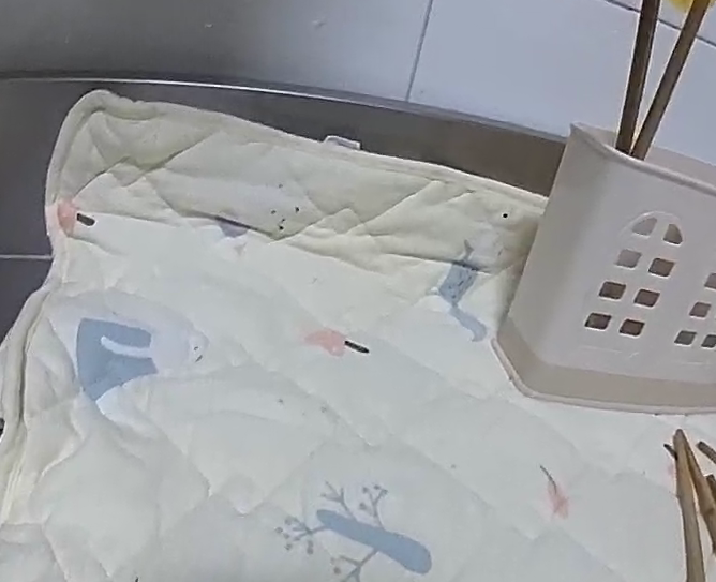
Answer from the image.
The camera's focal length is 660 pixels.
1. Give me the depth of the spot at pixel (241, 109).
38.6 centimeters.
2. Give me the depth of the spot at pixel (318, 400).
30.7 centimeters.
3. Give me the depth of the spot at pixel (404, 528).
24.8 centimeters.
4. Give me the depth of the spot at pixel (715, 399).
38.0 centimeters.
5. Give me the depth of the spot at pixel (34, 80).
35.3 centimeters.
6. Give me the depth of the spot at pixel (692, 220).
30.3 centimeters.
